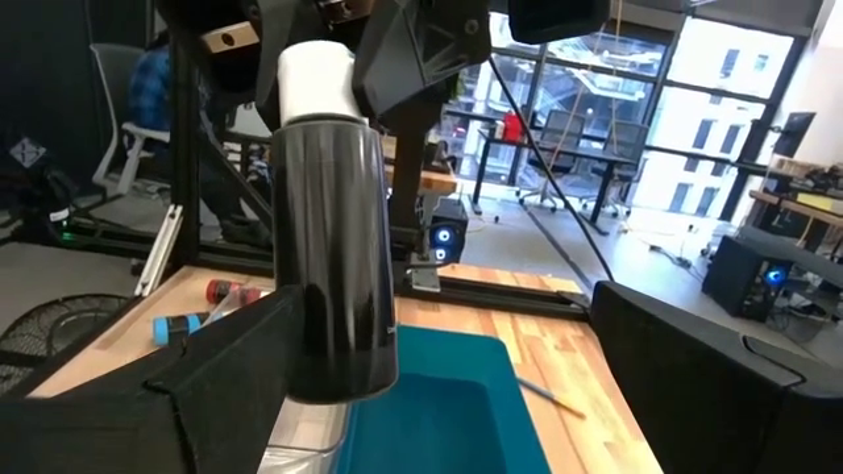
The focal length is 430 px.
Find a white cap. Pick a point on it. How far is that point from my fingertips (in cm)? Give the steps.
Where the fingertips would meet: pixel (460, 306), depth ≈ 10.9 cm
White cap: pixel (318, 79), depth ≈ 11.8 cm
Forward = object depth - fingertip depth = 11.8 - 10.9 = 0.9 cm
Right of the fingertips ≈ -3.8 cm
Down from the fingertips ≈ -6.1 cm
Straight-line distance = √(forward² + right² + down²) = √(0.9² + (-3.8)² + (-6.1)²) = 7.2 cm
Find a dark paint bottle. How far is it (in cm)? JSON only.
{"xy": [336, 250], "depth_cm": 10.5}
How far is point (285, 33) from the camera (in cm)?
14.2
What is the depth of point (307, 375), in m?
0.099
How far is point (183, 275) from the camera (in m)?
0.699
